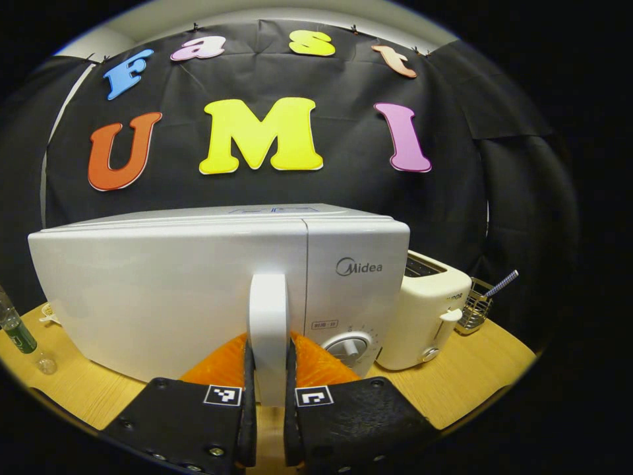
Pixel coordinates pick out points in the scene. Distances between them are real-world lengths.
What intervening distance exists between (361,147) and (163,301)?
0.634m

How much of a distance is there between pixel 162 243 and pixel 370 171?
0.591 metres

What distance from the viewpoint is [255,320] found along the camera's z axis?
3.79 inches

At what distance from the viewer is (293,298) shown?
0.402 ft

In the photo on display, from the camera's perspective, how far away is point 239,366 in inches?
3.26

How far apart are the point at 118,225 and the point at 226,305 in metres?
0.107

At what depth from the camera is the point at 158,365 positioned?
0.380 feet

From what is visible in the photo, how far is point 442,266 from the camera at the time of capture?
0.841 feet

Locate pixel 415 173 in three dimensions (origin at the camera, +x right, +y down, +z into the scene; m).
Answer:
(0.329, -0.231, 0.604)

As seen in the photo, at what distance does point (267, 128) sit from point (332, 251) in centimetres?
56.1

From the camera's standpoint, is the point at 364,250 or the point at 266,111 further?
the point at 266,111

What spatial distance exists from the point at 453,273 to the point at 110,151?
2.962 ft

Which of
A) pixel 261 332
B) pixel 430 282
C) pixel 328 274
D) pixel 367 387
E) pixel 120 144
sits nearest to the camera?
pixel 367 387

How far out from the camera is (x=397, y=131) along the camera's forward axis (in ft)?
1.902

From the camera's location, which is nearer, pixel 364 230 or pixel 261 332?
pixel 261 332

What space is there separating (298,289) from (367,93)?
78.1 cm

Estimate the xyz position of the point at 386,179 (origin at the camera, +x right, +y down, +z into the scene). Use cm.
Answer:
(21.9, -19.5, 59.5)

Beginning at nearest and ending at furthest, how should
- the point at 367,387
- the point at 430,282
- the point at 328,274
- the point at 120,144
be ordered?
the point at 367,387 < the point at 328,274 < the point at 430,282 < the point at 120,144

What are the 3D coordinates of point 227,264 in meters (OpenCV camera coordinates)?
(-0.050, 0.018, 0.111)

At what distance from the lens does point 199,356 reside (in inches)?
4.72

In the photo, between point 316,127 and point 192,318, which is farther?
point 316,127

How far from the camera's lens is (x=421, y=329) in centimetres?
20.1

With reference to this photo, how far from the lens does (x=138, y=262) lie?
9.7 centimetres
